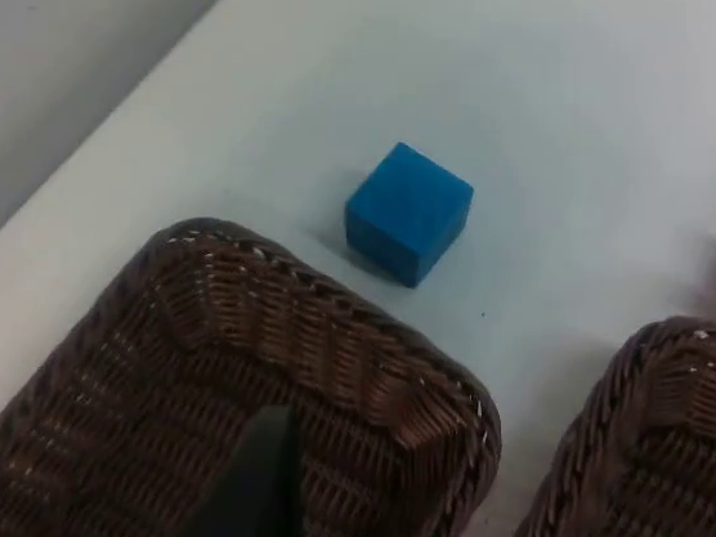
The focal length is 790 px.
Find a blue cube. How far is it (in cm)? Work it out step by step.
Location: (406, 214)
Edge pixels: (372, 260), (439, 167)
Span in the image = sqrt((439 - 372)^2 + (260 - 167)^2) = 115 px
True span: about 6.4 cm
Depth = focal length * true span / span in the image = 790 * 6.4 / 115 = 44.0 cm
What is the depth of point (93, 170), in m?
0.494
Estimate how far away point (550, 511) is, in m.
0.326
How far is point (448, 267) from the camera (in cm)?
44.8
